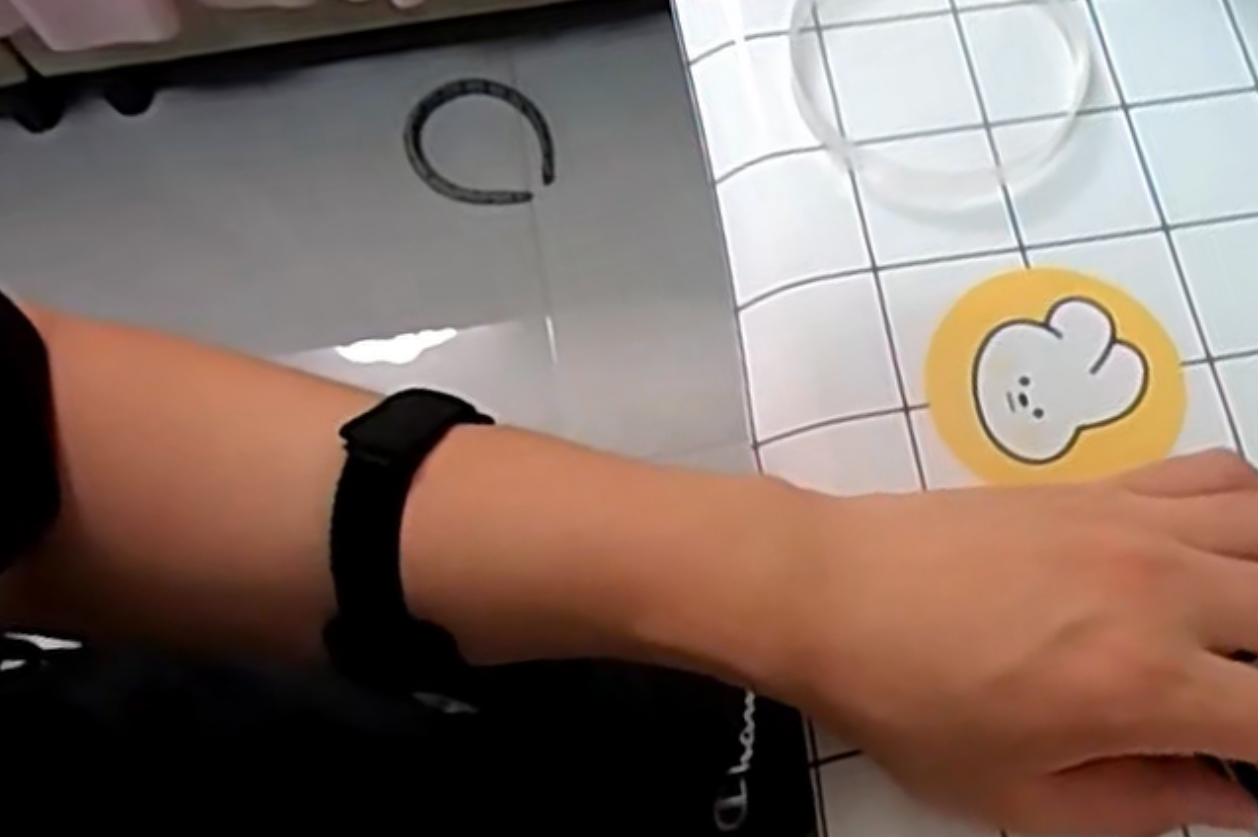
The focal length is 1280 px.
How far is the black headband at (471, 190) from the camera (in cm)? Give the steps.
Edges: (402, 144), (556, 144)
Actual span: about 15.1 cm
Span in the image = 556 - 402 = 154 px
Depth = focal length * actual span / span in the image = 1280 * 15.1 / 154 = 125.5 cm
